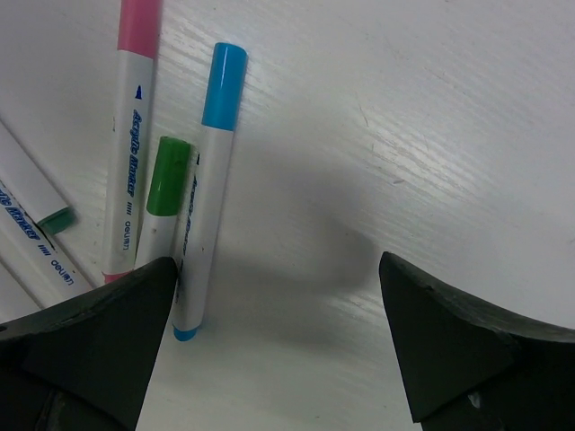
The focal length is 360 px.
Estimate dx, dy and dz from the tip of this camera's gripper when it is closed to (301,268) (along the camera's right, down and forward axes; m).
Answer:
(0.011, 0.003, 0.009)

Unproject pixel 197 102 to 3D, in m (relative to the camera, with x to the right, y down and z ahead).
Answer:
(-0.036, -0.045, 0.139)

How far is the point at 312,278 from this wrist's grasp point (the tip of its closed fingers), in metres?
0.020

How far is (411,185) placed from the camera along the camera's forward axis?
5.95 inches

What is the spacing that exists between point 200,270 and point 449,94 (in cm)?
12.7

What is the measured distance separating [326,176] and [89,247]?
10.6cm

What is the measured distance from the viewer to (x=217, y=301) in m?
0.160

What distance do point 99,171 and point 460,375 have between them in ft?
0.470

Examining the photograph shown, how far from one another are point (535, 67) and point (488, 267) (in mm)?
86

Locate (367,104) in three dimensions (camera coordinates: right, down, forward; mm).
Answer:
(32, -46, 142)

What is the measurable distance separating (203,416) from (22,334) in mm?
127

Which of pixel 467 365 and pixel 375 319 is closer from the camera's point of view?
pixel 467 365

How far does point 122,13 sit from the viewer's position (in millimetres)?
127

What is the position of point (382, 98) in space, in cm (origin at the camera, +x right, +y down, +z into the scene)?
(3.7, -4.8, 14.2)

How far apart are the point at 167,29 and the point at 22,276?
4.76 inches

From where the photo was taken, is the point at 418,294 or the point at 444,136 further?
the point at 444,136

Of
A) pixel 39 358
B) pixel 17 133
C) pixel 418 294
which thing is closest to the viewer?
pixel 39 358

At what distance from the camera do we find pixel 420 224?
6.13 inches

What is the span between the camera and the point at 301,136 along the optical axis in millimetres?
144

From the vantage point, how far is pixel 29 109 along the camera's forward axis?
0.448ft

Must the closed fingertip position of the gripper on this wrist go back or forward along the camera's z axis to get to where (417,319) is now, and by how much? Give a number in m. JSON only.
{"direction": "back", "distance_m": 0.043}

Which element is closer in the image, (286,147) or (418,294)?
(418,294)

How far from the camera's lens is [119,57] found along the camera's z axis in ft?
0.427

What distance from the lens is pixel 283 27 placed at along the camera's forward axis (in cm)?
13.4

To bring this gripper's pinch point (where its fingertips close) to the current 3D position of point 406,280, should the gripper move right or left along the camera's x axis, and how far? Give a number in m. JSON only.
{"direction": "right", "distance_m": 0.044}

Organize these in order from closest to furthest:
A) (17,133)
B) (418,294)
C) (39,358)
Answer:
(39,358) → (418,294) → (17,133)

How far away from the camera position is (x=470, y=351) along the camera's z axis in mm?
75
